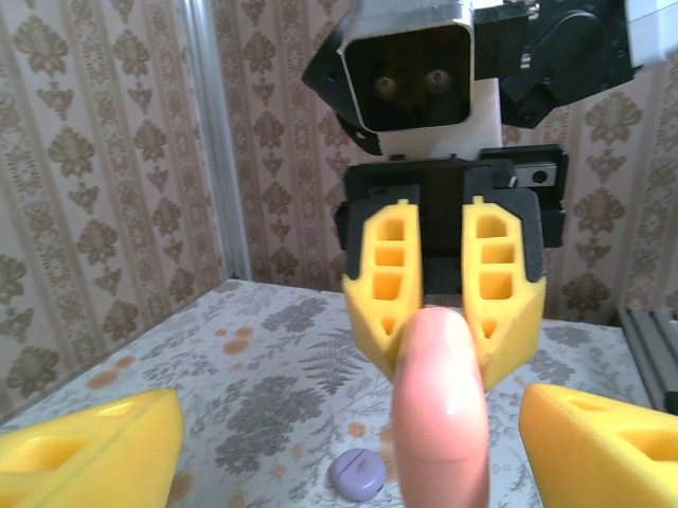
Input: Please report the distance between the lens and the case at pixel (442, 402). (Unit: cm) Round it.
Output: 9 centimeters
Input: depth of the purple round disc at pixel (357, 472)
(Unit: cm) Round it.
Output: 37 centimeters
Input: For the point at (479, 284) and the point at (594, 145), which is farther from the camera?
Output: the point at (594, 145)
